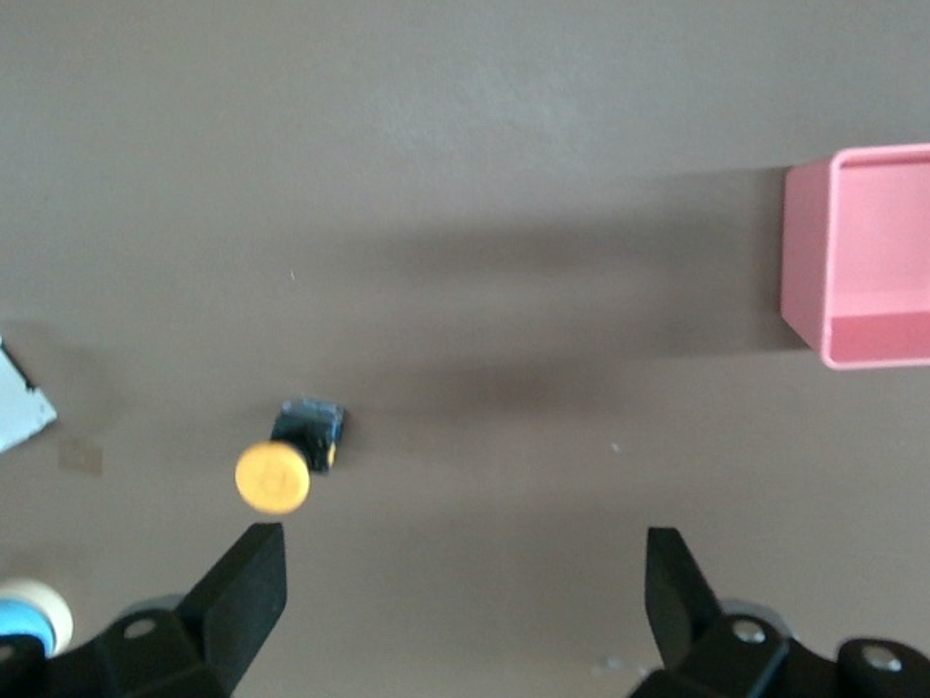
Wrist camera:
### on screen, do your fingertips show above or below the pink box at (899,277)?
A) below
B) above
A

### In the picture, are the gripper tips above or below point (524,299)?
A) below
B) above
A

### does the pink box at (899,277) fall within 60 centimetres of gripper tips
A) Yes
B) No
A

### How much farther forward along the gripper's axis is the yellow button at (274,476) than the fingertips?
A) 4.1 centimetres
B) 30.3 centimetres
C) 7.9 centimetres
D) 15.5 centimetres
D

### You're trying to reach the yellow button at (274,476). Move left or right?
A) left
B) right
A

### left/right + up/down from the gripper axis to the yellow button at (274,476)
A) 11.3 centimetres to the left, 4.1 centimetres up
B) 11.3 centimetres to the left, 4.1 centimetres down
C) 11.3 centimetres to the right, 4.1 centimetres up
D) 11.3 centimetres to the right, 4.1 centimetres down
B

